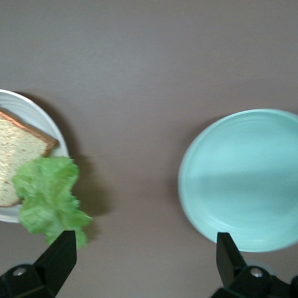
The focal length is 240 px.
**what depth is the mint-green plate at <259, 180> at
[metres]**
approx. 0.323 m

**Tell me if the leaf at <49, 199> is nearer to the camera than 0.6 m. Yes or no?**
yes

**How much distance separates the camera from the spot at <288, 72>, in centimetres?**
approx. 29.4 cm

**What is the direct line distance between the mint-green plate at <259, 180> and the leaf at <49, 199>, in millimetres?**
approx. 296 mm

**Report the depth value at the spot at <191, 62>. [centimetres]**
approx. 31.2 cm

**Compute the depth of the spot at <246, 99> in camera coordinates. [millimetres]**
approx. 309 mm

